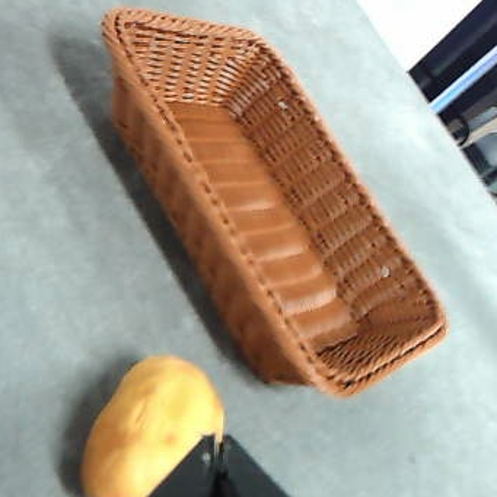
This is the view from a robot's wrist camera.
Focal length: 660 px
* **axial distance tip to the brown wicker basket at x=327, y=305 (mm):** 370
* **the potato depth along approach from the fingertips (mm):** 157
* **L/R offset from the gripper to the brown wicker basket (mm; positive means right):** 86
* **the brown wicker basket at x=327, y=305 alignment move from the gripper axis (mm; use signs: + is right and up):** 86, -93
